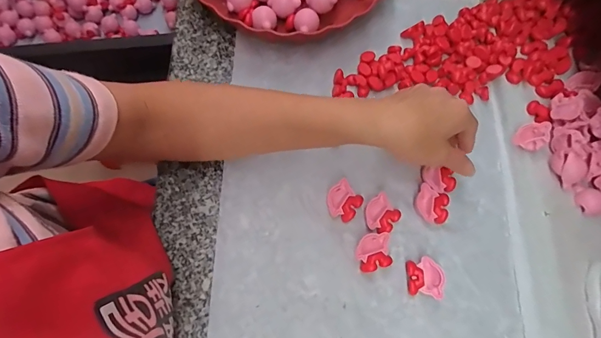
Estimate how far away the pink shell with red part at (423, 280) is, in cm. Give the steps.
Edge pixels: (425, 255), (425, 294)
Real span: about 3.7 cm
Apparent span = 294 - 255 = 39 px
Focal length: about 360 px
Distance = focal length * real span / apparent span = 360 * 3.7 / 39 = 34.2 cm
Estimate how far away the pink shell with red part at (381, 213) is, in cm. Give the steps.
Edge pixels: (367, 203), (392, 230)
Real span: about 3.6 cm
Apparent span = sqrt((392 - 367)^2 + (230 - 203)^2) = 37 px
Distance = focal length * real span / apparent span = 360 * 3.6 / 37 = 35.0 cm
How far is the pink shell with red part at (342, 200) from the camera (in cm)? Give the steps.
Edge pixels: (330, 188), (355, 214)
Real span: about 3.6 cm
Apparent span = sqrt((355 - 330)^2 + (214 - 188)^2) = 36 px
Distance = focal length * real span / apparent span = 360 * 3.6 / 36 = 36.0 cm
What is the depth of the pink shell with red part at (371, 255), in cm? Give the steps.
Edge pixels: (372, 232), (372, 272)
Real span: about 3.8 cm
Apparent span = 272 - 232 = 40 px
Distance = focal length * real span / apparent span = 360 * 3.8 / 40 = 34.2 cm
